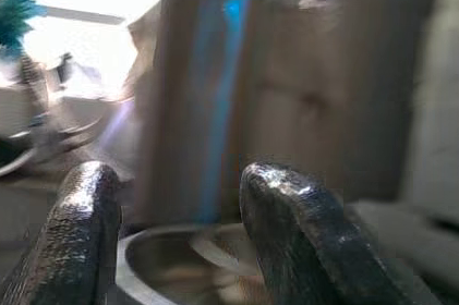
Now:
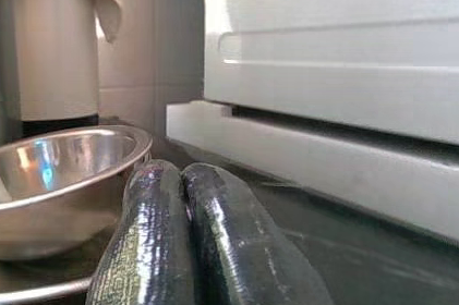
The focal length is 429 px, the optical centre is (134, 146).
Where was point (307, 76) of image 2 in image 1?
out of view
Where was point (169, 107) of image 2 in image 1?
[359, 205]
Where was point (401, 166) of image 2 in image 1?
out of view
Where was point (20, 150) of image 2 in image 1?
hidden
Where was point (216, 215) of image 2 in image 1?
on the gripper
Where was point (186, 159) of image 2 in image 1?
hidden
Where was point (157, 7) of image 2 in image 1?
[357, 108]
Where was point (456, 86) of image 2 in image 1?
out of view
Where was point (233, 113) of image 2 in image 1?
[437, 227]
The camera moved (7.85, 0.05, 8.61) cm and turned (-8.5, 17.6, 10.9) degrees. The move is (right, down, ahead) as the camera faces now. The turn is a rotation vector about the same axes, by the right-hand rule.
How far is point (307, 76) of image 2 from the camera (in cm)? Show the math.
Same point in image 1: out of view, so can't triangulate
Depth by eye ≈ 39.3 cm
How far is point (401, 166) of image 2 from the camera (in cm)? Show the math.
Same point in image 1: out of view, so can't triangulate
Depth by eye ≈ 31.6 cm
